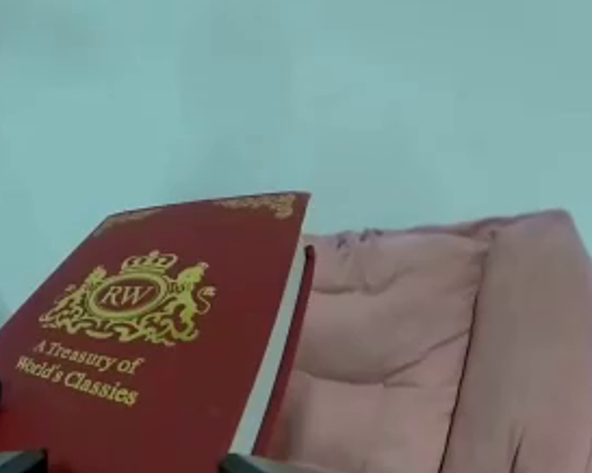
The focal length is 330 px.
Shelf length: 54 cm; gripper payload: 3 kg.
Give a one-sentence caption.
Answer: A dark red hardback with a gold crest is held up in front of a pink cushioned seat and a pale blue-green wall.
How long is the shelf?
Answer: 54 cm
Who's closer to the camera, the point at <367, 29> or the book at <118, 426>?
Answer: book at <118, 426>
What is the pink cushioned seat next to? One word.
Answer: Book
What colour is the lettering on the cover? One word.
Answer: Gold
